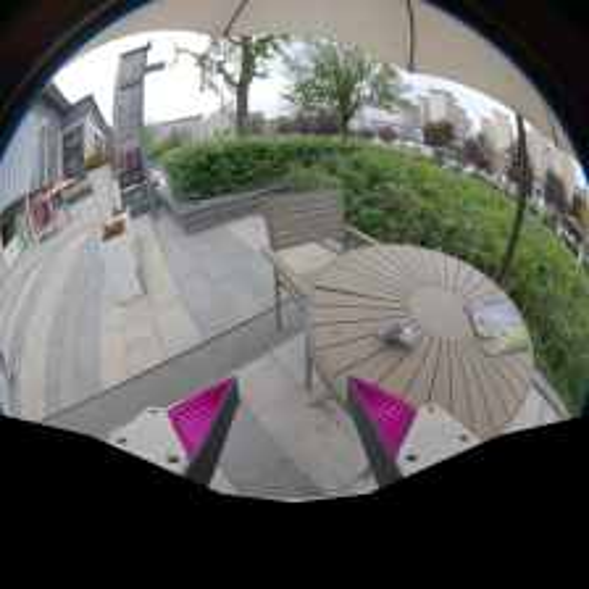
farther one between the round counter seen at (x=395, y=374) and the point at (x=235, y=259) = point at (x=235, y=259)
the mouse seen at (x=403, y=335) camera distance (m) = 0.50
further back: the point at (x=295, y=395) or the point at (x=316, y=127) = point at (x=316, y=127)
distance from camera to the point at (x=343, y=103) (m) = 4.47
